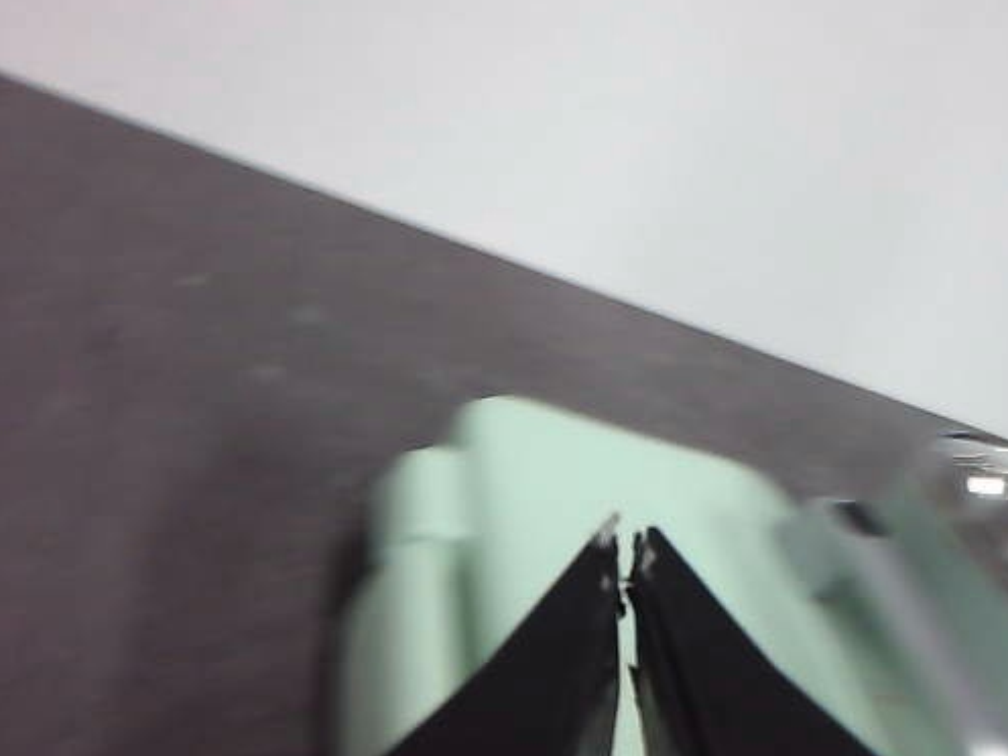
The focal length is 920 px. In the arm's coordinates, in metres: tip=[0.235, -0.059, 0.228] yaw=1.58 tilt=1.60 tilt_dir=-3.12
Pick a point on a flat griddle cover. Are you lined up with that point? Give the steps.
Flat griddle cover: pixel (551, 500)
Where the gripper would land if it went straight down: below the picture
Error right in the picture ≈ 0.017 m
Error up in the picture ≈ 0.199 m
Picture right, in the arm's axes = (cos(yaw), sin(yaw)) = (cos(1.58), sin(1.58)) = (-0.009, 1.000)
Picture up, in the arm's axes = (-sin(yaw), cos(yaw)) = (-1.000, -0.009)
Move = error right × picture right + error up × picture up = 0.017 × (-0.009, 1.000) + 0.199 × (-1.000, -0.009) = (-0.199, 0.015) m
Goal = tip + move = (0.235, -0.059) + (-0.199, 0.015) = (0.036, -0.044) m
Length of the move = √((-0.199)² + 0.015²) = 0.200 m
Lined up (within 0.02 m)? 0.200 ≥ 0.02, so no
